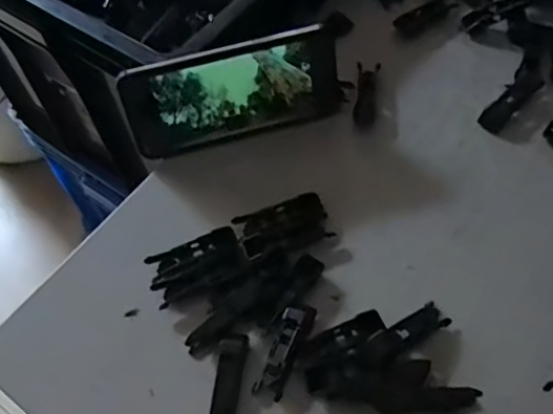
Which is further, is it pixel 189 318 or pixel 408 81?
pixel 408 81

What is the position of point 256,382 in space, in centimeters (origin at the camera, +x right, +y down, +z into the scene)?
(-1.3, 11.5, 39.6)

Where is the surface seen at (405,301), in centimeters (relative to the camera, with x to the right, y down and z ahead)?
(9.1, 6.7, 42.6)

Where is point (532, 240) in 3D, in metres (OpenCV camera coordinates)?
(0.189, 0.025, 0.445)

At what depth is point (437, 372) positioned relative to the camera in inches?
15.51

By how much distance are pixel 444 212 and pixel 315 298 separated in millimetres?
125

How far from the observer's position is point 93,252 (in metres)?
0.452

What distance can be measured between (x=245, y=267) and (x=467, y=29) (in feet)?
1.027

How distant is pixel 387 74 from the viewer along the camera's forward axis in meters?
0.534

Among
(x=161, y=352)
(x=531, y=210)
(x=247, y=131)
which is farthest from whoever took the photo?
(x=247, y=131)

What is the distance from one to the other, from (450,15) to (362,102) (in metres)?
0.135

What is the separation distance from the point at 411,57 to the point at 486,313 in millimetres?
248

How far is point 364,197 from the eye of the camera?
1.550 ft

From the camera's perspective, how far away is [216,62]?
0.456m

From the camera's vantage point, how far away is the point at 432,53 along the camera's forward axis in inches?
21.64

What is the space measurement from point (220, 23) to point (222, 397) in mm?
290

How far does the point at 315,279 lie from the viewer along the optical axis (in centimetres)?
43.3

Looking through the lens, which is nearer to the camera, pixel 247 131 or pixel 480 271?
pixel 480 271

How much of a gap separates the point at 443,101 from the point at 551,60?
0.104m

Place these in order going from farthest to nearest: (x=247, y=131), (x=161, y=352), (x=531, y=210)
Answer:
(x=247, y=131)
(x=531, y=210)
(x=161, y=352)

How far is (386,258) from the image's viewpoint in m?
0.445

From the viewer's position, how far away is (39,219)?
122.8 centimetres
